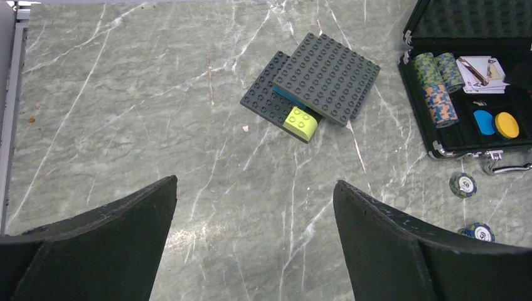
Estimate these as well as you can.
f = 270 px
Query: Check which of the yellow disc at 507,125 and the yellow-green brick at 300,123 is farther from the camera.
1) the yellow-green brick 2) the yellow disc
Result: 2
